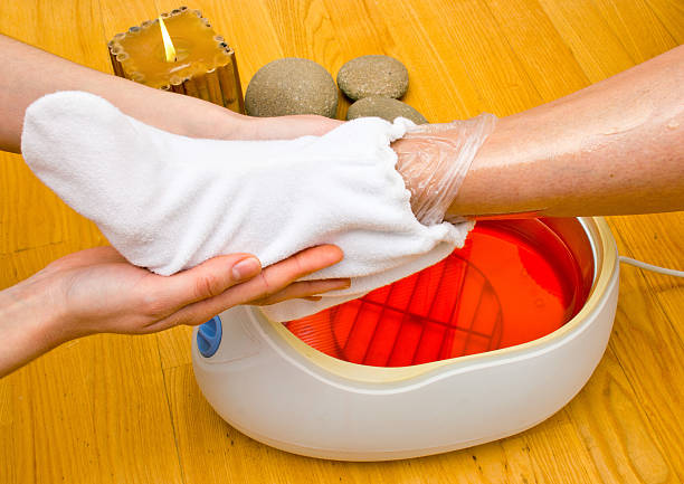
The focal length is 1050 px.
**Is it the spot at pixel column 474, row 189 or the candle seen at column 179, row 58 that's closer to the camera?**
the spot at pixel column 474, row 189

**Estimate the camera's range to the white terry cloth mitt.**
65.8 centimetres

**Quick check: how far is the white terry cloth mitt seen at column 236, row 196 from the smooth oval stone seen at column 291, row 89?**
34.8 centimetres

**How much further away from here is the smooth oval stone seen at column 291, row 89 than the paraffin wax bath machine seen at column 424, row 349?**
16.3 centimetres

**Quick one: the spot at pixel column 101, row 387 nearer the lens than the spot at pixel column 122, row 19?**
yes

